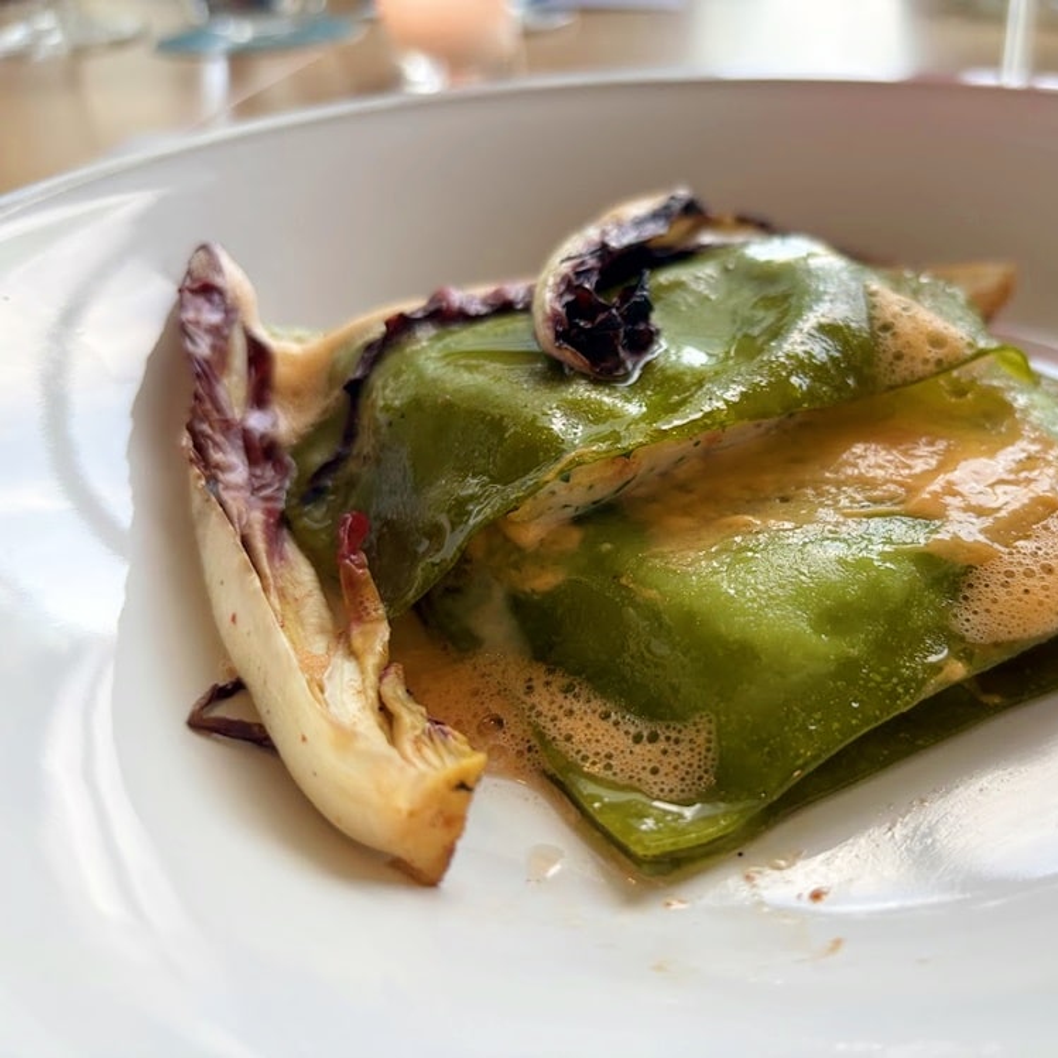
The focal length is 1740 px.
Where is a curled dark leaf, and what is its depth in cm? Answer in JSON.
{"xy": [615, 283], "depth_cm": 19.3}
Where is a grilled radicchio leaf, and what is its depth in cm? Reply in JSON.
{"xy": [291, 608], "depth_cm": 16.3}
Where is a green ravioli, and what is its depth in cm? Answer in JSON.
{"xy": [803, 617], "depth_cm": 16.2}
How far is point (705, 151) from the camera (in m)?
0.237
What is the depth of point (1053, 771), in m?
0.159
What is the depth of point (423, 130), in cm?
22.9
